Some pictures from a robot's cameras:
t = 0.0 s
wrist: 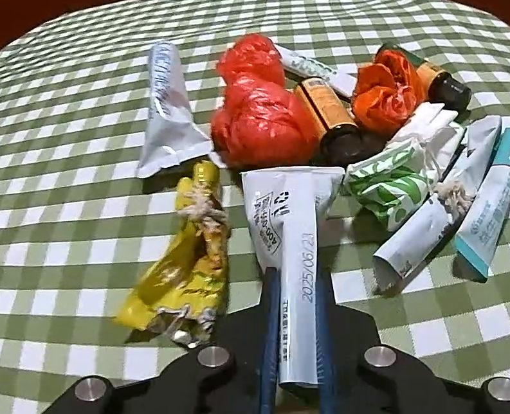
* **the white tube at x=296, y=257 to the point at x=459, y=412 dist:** 7 centimeters
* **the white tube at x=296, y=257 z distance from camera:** 13 centimeters
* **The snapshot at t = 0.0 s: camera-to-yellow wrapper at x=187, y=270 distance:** 16 centimeters
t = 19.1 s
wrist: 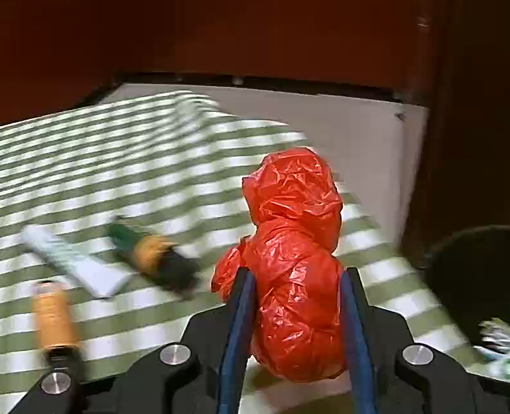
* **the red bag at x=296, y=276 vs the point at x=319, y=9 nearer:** The red bag at x=296, y=276
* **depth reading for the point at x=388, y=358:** 8 centimeters
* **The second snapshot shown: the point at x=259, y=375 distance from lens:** 18 centimeters
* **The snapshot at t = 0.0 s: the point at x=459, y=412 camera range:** 6 centimeters
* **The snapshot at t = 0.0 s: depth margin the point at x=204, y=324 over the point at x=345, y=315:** 5 centimeters
